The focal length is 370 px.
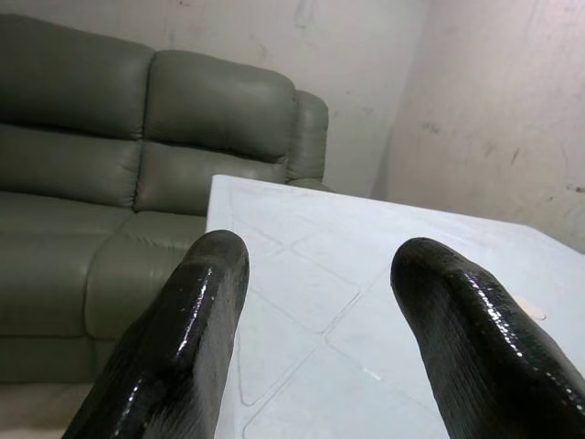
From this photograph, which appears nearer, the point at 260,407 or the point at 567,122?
the point at 260,407

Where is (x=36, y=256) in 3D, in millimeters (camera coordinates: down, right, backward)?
(83, -567, -800)

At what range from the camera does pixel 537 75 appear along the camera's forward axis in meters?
0.980

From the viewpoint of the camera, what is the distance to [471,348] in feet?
0.214

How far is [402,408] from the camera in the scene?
25.2cm

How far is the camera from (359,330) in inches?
12.92

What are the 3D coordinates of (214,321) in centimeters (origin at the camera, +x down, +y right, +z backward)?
(1.9, -1.5, -6.7)

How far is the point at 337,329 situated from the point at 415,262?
0.245 metres

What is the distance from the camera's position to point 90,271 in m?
0.805

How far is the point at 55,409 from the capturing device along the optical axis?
88.5 cm

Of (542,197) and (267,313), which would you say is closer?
(267,313)

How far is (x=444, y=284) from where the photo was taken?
0.077 meters

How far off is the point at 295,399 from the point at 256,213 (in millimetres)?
348

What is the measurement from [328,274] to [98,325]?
0.639 m

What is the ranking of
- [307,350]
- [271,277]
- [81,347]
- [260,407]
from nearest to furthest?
[260,407], [307,350], [271,277], [81,347]

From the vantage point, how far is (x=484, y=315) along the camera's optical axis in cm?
6.5

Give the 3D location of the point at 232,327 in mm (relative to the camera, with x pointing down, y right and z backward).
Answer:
(25, -14, -84)

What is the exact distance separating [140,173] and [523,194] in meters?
1.117

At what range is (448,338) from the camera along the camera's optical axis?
0.073 metres

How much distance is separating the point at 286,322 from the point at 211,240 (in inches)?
9.34

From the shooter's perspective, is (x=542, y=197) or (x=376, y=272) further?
(x=542, y=197)

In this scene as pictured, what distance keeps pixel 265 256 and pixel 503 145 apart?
925 mm

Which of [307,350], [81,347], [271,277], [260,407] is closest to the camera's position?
[260,407]
